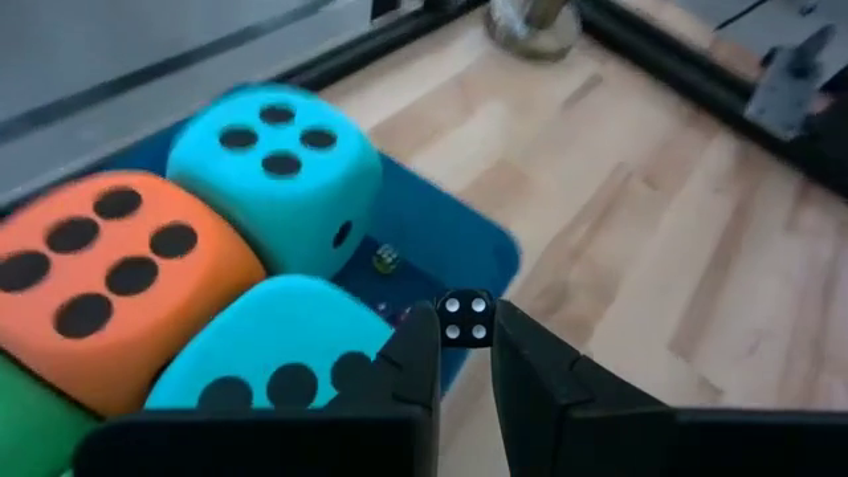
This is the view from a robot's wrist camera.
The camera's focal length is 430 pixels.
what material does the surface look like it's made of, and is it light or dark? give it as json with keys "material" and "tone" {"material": "wood", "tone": "light"}
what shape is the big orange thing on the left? a cube with rounded corners
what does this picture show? a black gripper is holding a tiny black die with white dots, next to a blue tray of big colourful dice on a wooden surface.
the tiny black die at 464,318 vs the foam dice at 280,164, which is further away The foam dice
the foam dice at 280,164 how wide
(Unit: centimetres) 10.0 cm
